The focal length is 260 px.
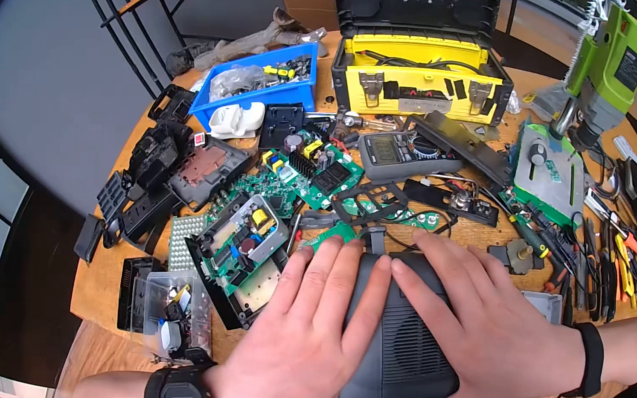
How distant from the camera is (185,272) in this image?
411 millimetres

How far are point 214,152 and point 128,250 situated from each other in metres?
0.311

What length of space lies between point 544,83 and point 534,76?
0.041 m

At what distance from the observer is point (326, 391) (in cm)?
13.8

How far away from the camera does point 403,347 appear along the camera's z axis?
0.164 m

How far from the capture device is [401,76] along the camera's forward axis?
16.94 inches

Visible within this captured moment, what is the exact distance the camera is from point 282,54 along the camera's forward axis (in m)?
0.631

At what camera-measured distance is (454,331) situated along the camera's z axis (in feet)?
0.469

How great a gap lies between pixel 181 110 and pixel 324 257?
66.5 cm

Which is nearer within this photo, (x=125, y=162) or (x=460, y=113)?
(x=460, y=113)

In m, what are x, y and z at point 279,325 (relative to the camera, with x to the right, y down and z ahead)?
(-0.027, 0.083, 0.158)

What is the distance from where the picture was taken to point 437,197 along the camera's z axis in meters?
0.406

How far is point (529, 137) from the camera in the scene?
40.1 cm

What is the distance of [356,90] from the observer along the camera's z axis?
0.477 metres

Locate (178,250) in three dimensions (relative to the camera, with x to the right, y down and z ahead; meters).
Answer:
(-0.265, 0.091, 0.435)

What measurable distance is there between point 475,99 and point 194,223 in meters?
0.590

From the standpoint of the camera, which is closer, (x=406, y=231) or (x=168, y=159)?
(x=406, y=231)

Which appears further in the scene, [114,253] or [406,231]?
[114,253]

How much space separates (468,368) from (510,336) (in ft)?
0.124

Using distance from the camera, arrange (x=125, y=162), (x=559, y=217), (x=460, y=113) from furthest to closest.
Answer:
(x=125, y=162), (x=460, y=113), (x=559, y=217)

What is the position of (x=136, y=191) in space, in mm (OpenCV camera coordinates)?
(-356, -23, 422)

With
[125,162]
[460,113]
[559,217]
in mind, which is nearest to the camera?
[559,217]

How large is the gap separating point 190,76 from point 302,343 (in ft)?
4.491
